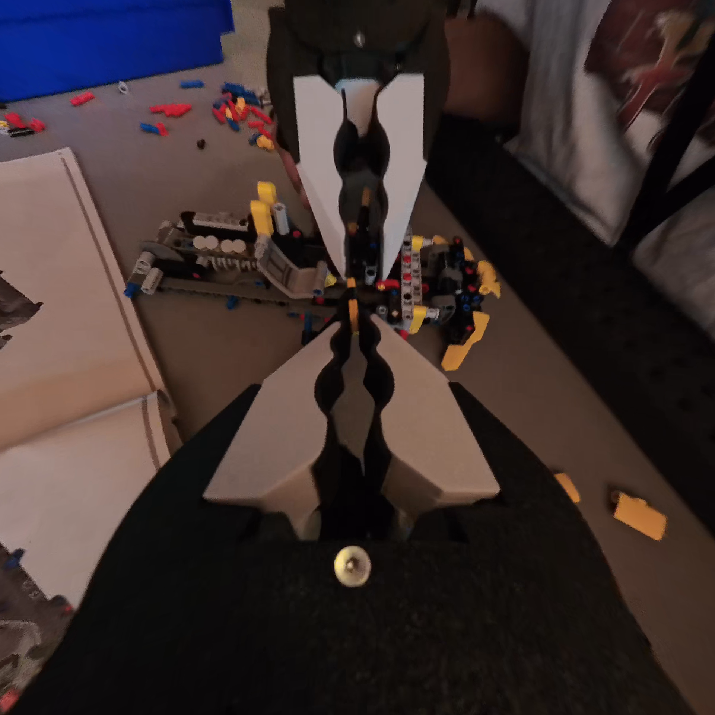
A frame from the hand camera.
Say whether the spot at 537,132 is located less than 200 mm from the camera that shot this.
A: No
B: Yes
A
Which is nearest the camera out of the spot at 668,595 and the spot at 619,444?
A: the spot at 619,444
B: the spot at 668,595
B
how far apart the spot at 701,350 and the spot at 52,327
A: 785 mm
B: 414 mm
B
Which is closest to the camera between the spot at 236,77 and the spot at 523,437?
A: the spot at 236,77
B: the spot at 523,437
B
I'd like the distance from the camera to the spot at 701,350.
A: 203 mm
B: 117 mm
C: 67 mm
A
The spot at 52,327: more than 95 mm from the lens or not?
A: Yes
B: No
A
